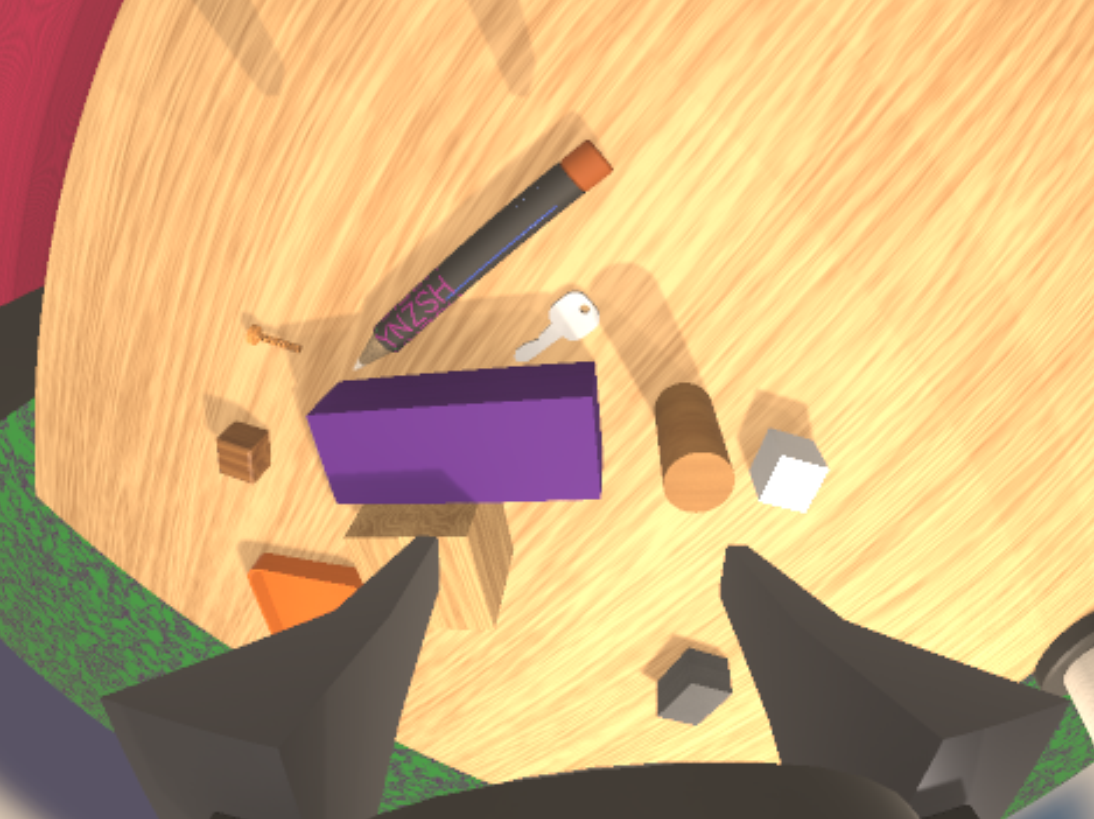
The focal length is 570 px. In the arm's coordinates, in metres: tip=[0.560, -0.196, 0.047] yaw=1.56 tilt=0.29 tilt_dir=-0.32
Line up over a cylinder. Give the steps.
Cylinder: pixel (691, 449)
Spot straight below the gripper: (598, 372)
Gap right in the image ≈ 0.034 m
Gap up in the image ≈ -0.002 m
Image right, in the arm's axes = (cos(yaw), sin(yaw)) = (cos(1.56), sin(1.56)) = (0.011, 1.000)
Image up, in the arm's axes = (-sin(yaw), cos(yaw)) = (-1.000, 0.011)
Move = gap right · image right + gap up · image up = 0.034 · (0.011, 1.000) + (-0.002) · (-1.000, 0.011) = (0.002, 0.034) m
Goal = tip + move = (0.560, -0.196) + (0.002, 0.034) = (0.562, -0.162) m
Length of the move = √(0.002² + 0.034²) = 0.034 m
Already lined up (within 0.02 m)? 0.034 ≥ 0.02, so no
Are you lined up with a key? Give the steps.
Key: pixel (563, 325)
Spot straight below the gripper: (598, 372)
Gap right in the image ≈ -0.015 m
Gap up in the image ≈ 0.022 m
Image right, in the arm's axes = (cos(yaw), sin(yaw)) = (cos(1.56), sin(1.56)) = (0.011, 1.000)
Image up, in the arm's axes = (-sin(yaw), cos(yaw)) = (-1.000, 0.011)
Move = gap right · image right + gap up · image up = -0.015 · (0.011, 1.000) + 0.022 · (-1.000, 0.011) = (-0.022, -0.015) m
Goal = tip + move = (0.560, -0.196) + (-0.022, -0.015) = (0.538, -0.211) m
Length of the move = √((-0.022)² + (-0.015)²) = 0.027 m
Lined up (within 0.02 m)? 0.027 ≥ 0.02, so no
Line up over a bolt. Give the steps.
Bolt: pixel (269, 339)
Spot straight below the gripper: (598, 372)
Gap right in the image ≈ -0.152 m
Gap up in the image ≈ 0.011 m
Image right, in the arm's axes = (cos(yaw), sin(yaw)) = (cos(1.56), sin(1.56)) = (0.011, 1.000)
Image up, in the arm's axes = (-sin(yaw), cos(yaw)) = (-1.000, 0.011)
Move = gap right · image right + gap up · image up = -0.152 · (0.011, 1.000) + 0.011 · (-1.000, 0.011) = (-0.013, -0.152) m
Goal = tip + move = (0.560, -0.196) + (-0.013, -0.152) = (0.547, -0.348) m
Length of the move = √((-0.013)² + (-0.152)²) = 0.153 m
Already lined up (within 0.02 m)? 0.153 ≥ 0.02, so no
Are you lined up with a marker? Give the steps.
Marker: pixel (488, 248)
Spot straight below the gripper: (598, 372)
Gap right in the image ≈ -0.044 m
Gap up in the image ≈ 0.055 m
Image right, in the arm's axes = (cos(yaw), sin(yaw)) = (cos(1.56), sin(1.56)) = (0.011, 1.000)
Image up, in the arm's axes = (-sin(yaw), cos(yaw)) = (-1.000, 0.011)
Move = gap right · image right + gap up · image up = -0.044 · (0.011, 1.000) + 0.055 · (-1.000, 0.011) = (-0.055, -0.043) m
Goal = tip + move = (0.560, -0.196) + (-0.055, -0.043) = (0.505, -0.239) m
Length of the move = √((-0.055)² + (-0.043)²) = 0.070 m
Lined up (within 0.02 m)? 0.070 ≥ 0.02, so no
